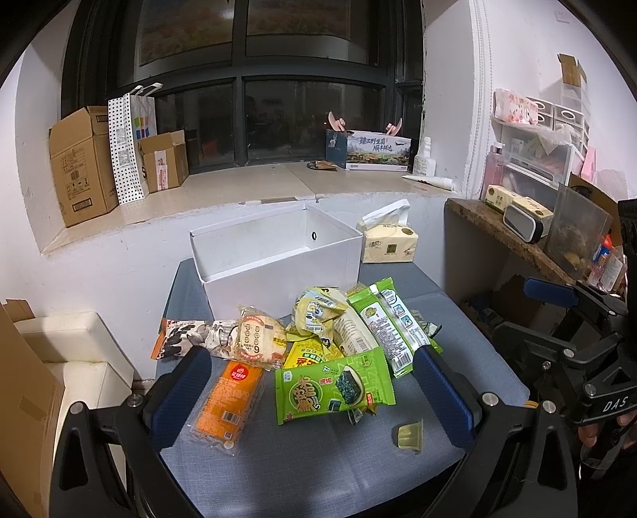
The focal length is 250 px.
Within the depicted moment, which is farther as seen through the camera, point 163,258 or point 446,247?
point 446,247

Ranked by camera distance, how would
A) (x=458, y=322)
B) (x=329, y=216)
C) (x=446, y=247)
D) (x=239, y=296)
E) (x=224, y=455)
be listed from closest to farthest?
(x=224, y=455) → (x=239, y=296) → (x=458, y=322) → (x=329, y=216) → (x=446, y=247)

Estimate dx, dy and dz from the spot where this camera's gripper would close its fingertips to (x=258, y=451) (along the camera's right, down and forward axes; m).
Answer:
(-0.067, 0.176, 0.103)

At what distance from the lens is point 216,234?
0.48 m

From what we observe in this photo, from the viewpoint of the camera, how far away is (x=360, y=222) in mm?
580

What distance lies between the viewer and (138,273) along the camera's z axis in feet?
1.84

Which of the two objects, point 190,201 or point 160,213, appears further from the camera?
point 190,201

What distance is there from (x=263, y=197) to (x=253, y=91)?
651 mm

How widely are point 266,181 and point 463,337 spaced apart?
68.8 centimetres

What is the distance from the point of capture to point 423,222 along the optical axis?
0.75m

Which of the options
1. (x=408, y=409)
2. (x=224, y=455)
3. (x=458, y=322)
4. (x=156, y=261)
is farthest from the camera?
(x=156, y=261)

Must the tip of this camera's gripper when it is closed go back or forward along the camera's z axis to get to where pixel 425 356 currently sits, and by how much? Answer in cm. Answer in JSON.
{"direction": "back", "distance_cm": 3.3}

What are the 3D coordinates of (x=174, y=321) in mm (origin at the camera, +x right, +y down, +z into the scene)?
(-219, 72, 336)

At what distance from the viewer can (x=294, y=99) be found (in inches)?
34.83

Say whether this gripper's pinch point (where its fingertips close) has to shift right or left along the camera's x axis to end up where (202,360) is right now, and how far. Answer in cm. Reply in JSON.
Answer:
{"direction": "left", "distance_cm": 5.2}

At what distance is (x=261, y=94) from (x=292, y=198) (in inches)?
26.23

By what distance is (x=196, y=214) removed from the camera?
1.762ft

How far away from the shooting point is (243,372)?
316 millimetres

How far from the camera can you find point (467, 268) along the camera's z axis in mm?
973

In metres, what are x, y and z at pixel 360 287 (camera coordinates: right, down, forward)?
(0.090, 0.024, 0.472)

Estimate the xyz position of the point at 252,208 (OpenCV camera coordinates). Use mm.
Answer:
(-152, -163, 573)

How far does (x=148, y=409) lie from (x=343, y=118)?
48.69 inches

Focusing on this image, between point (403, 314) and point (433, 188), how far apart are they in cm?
61.9

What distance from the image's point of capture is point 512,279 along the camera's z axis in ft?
3.40

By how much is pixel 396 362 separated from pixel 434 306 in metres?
0.20

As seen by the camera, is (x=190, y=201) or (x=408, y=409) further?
(x=190, y=201)

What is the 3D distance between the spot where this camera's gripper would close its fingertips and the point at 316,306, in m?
0.20
